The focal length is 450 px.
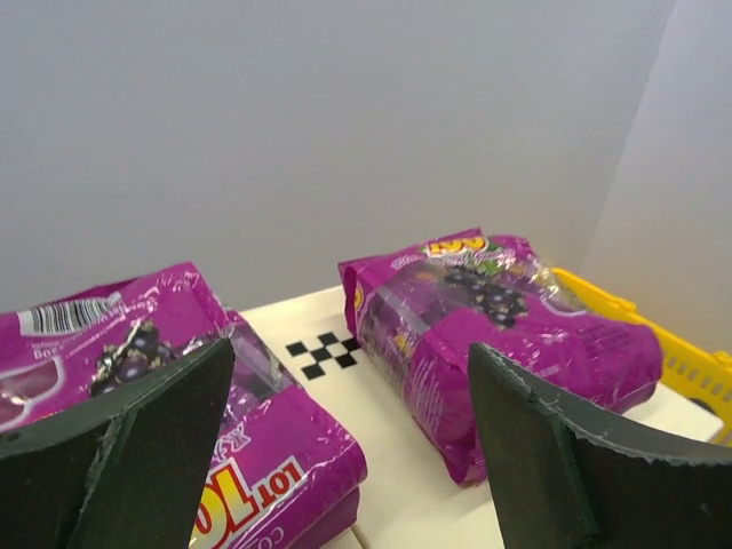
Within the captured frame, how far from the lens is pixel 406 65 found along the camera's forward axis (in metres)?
0.479

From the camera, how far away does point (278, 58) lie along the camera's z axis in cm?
41.0

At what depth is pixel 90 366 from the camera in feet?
0.623

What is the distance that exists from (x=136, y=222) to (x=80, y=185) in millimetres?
54

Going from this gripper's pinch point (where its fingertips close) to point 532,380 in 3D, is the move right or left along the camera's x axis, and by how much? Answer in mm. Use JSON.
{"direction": "right", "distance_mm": 47}

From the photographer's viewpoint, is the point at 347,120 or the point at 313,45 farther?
the point at 347,120

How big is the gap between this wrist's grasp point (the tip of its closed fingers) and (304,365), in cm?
14.9

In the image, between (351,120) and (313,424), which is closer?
(313,424)

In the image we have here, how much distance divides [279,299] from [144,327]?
1.092 ft

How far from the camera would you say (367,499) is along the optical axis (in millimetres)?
214

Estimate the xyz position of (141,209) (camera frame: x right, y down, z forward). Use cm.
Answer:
(-21.5, -6.3, 41.1)

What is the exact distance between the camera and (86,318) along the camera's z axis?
0.684 feet

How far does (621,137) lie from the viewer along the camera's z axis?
0.740 metres

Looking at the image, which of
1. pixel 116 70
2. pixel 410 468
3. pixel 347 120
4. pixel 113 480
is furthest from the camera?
pixel 347 120

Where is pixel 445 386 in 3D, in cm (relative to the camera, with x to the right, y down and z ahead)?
(3.4, 5.1, 21.2)

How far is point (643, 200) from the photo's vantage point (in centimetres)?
75.0

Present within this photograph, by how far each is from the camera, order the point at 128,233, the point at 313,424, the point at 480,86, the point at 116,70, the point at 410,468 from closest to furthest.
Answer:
1. the point at 313,424
2. the point at 410,468
3. the point at 116,70
4. the point at 128,233
5. the point at 480,86

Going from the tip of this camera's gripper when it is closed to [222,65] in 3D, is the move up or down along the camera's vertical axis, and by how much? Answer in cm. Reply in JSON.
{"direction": "up", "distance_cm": 21.2}

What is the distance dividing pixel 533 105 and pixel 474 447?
1.744 ft

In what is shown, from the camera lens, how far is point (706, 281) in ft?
2.282

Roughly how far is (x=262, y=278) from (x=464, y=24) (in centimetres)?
36.4

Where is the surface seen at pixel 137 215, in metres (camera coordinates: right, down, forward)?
(-0.219, -0.058, 0.412)

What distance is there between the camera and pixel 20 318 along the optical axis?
19.5 cm

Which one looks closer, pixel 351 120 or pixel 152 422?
pixel 152 422

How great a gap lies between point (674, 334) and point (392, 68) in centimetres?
64.9

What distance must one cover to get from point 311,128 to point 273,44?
0.087 metres

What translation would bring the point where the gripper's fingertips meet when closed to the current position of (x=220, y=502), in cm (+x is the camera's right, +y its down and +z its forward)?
(-4.4, 5.2, 0.3)
